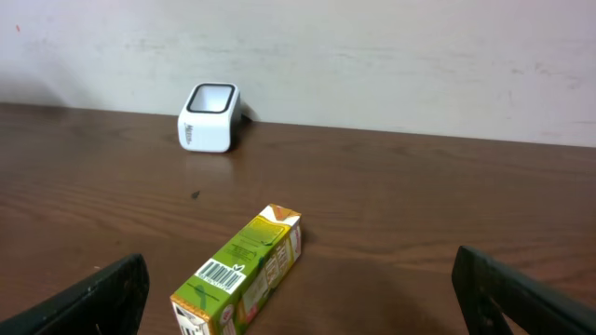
In the photo, the carton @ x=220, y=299 is found to the left of the gripper.
In the pointing direction, the distance still to close between the jaws and the carton is 8.0 centimetres.
Judging by the wrist camera, the tool tip reaches alignment with the carton by moving down.
